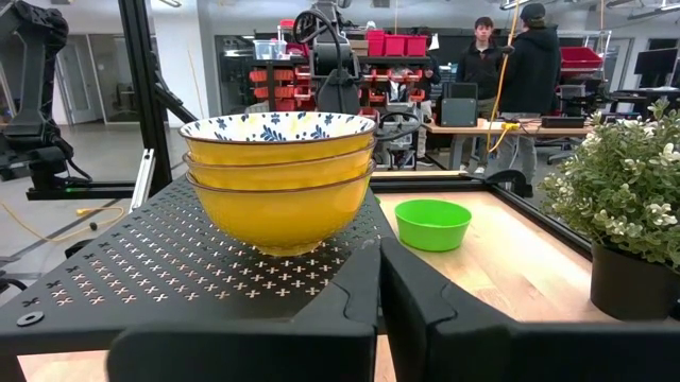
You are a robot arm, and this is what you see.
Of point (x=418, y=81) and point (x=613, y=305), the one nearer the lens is point (x=613, y=305).
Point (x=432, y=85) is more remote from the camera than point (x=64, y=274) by two hundred ninety-one centimetres.
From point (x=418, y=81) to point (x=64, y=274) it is three hundred six centimetres.
